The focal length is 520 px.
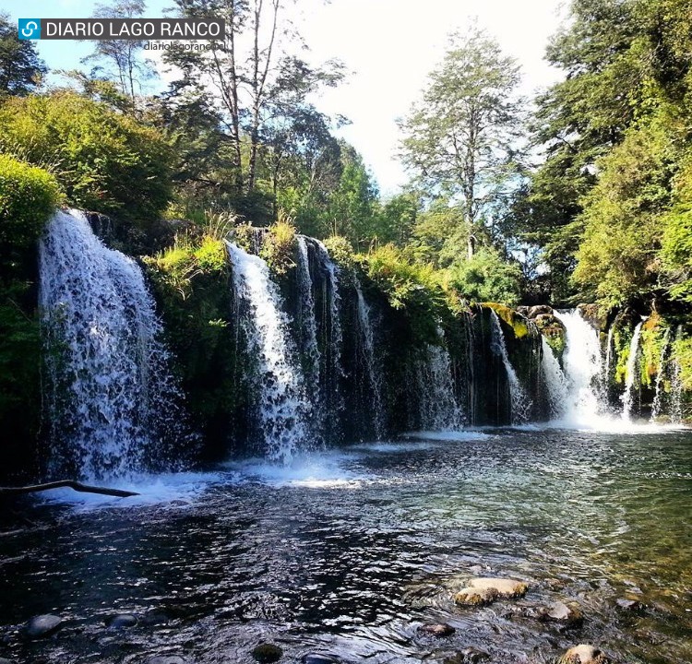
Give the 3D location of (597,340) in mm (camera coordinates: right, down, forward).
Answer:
(9445, 329, 19359)

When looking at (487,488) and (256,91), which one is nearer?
(487,488)

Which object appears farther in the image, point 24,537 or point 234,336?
point 234,336

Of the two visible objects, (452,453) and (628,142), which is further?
(628,142)

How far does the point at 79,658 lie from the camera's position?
3322 millimetres

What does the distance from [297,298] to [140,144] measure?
5564 mm

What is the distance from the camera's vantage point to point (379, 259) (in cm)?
1374

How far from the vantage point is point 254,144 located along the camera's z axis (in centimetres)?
2188

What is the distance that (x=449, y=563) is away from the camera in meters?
4.98

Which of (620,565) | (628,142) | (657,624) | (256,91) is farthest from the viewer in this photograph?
(256,91)

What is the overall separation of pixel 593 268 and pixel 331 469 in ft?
47.0

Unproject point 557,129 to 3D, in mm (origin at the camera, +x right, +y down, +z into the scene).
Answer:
(10895, -10420, 26516)

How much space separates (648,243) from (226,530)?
1710cm

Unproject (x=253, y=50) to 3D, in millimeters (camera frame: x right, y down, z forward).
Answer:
(-4116, -12511, 22875)

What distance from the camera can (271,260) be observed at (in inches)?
464

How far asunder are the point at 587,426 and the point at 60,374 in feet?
51.5

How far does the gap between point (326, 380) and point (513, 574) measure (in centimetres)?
818

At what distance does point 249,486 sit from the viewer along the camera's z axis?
8258 millimetres

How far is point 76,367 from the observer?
8344 millimetres

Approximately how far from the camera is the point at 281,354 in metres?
11.0

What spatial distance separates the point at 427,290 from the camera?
47.1 ft

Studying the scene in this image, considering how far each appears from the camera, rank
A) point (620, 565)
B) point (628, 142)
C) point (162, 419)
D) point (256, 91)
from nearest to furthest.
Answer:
point (620, 565) < point (162, 419) < point (628, 142) < point (256, 91)

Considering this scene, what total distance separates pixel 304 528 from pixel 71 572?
2392 mm
